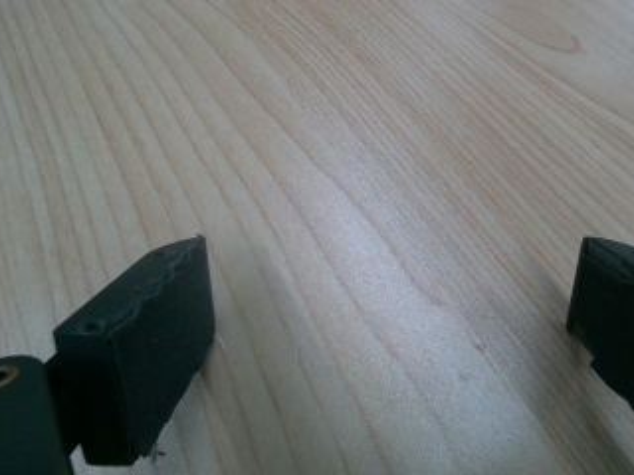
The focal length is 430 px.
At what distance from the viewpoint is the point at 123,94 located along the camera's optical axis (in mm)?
140

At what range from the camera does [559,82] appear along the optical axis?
0.426 ft

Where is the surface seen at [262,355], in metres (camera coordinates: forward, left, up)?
(0.098, 0.012, -0.026)

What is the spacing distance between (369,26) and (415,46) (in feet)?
0.061

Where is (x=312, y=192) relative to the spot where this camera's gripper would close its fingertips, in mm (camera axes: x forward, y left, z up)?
(6, 20, 21)

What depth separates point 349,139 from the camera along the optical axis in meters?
0.125

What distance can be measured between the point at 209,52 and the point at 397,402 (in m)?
0.125

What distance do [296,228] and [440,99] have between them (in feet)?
0.203

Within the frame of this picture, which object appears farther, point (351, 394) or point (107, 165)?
point (107, 165)

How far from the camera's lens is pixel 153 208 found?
0.388ft

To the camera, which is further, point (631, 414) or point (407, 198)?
point (407, 198)

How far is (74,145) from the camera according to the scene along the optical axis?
5.16 inches

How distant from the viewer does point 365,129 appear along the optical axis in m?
0.126

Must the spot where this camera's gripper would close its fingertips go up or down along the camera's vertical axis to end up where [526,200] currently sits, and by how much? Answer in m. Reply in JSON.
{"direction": "up", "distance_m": 0.018}

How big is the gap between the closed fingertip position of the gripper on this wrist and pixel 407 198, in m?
0.020

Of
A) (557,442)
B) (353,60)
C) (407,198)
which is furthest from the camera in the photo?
(353,60)

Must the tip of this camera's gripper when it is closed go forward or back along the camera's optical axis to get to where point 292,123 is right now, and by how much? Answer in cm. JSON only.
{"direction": "forward", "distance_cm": 1.8}

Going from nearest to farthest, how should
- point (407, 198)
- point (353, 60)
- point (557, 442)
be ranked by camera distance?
point (557, 442)
point (407, 198)
point (353, 60)

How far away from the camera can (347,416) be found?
0.090 metres

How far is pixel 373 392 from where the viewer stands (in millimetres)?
91

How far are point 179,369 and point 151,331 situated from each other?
0.012m

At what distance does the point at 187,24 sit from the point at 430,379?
0.465 ft

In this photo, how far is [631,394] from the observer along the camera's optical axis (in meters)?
0.070

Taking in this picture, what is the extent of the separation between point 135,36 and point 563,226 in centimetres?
15.0

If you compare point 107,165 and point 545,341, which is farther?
point 107,165

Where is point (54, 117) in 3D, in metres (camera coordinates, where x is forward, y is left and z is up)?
(0.137, 0.079, 0.036)

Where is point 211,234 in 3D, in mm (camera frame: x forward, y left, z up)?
(113, 27, 1)
